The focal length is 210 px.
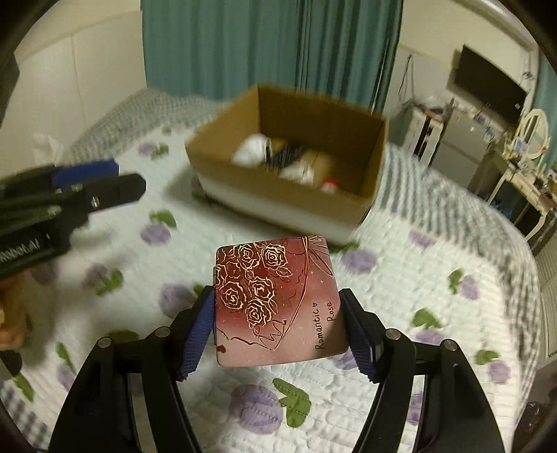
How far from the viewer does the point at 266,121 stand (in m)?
0.360

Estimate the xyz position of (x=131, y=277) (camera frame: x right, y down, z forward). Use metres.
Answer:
(-0.177, 0.053, 0.213)

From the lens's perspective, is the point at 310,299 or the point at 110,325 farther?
the point at 110,325

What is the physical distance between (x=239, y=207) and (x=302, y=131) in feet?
0.618

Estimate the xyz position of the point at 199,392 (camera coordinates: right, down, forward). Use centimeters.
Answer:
(-6.9, 14.0, 14.3)

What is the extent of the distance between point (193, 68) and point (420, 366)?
1404mm

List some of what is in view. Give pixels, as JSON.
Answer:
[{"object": "open brown cardboard box", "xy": [289, 174]}]

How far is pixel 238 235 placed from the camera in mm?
283

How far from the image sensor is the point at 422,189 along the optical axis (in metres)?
0.334

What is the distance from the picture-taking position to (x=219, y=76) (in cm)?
106.5

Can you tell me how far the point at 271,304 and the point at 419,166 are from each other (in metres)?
0.462

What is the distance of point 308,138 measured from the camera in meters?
0.358

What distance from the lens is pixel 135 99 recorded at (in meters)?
0.614

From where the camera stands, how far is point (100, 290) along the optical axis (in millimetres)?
183

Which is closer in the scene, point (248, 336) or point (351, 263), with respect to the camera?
point (248, 336)

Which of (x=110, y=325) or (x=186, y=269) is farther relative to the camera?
(x=186, y=269)

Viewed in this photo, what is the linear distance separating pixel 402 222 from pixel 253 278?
0.265 m

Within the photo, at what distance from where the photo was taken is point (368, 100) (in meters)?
1.643
